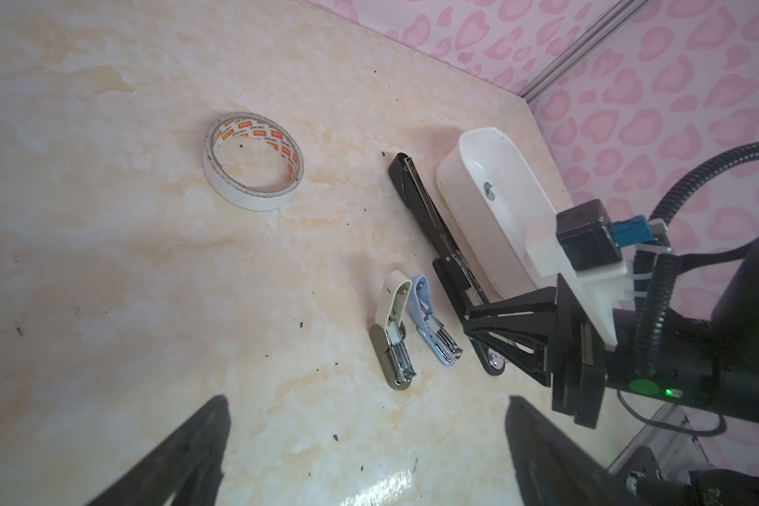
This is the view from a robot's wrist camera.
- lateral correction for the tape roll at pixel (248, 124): left
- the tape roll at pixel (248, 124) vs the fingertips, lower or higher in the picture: higher
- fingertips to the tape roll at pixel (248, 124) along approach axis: 0.25 metres
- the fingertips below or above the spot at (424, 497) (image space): above
